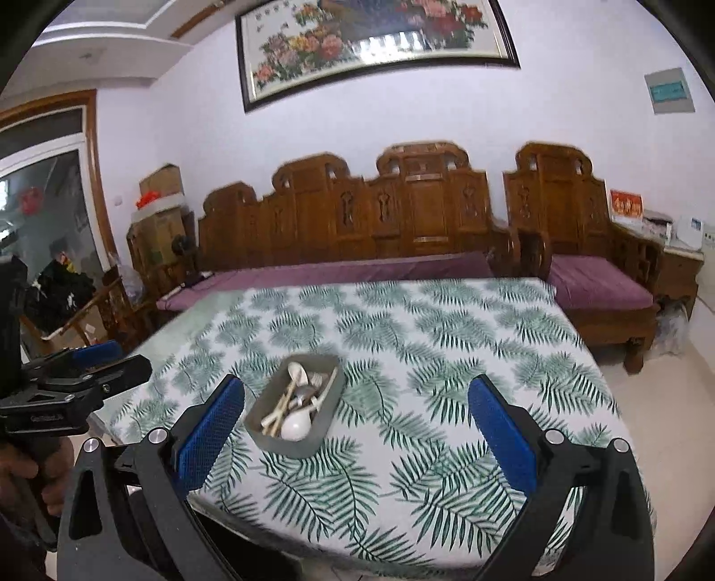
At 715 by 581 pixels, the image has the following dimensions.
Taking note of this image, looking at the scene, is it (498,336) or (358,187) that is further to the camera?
(358,187)

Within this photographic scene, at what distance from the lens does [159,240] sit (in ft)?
5.488

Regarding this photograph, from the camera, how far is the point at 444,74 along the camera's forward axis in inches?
43.63

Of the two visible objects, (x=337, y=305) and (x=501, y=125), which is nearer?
(x=337, y=305)

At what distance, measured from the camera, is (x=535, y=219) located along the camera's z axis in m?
1.241

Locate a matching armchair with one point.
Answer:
[594, 286]

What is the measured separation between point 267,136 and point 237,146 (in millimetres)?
278

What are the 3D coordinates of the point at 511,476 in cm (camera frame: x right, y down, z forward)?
(5.3, 6.0, 6.9)

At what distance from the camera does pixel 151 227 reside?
5.362 ft

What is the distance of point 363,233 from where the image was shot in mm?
1562

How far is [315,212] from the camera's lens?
64.15 inches

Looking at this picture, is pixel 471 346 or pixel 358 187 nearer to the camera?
pixel 471 346

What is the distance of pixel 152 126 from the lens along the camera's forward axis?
1.698 meters

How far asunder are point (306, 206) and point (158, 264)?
4.088 ft

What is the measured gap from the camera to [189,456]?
2.62 inches

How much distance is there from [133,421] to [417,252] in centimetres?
146.5

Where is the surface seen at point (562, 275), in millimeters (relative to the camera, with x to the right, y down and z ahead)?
(896, -115, 947)

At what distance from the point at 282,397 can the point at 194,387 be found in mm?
254
